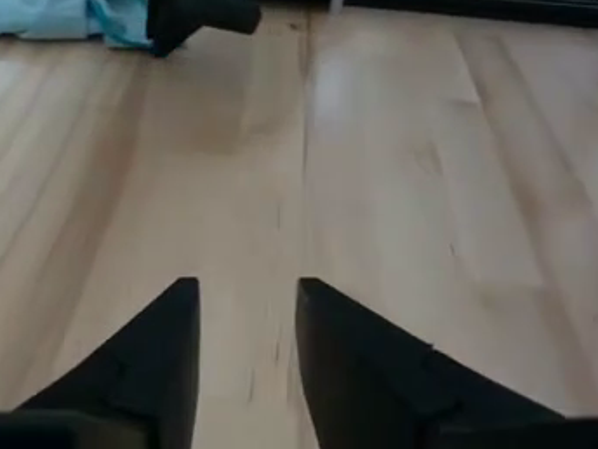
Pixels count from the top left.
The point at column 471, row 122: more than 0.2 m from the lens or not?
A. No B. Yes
B
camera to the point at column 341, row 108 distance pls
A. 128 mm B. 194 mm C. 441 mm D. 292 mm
C
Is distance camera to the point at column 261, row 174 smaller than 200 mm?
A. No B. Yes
A
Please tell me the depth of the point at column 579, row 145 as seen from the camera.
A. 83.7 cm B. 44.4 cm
B
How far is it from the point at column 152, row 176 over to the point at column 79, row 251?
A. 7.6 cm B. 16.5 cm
A
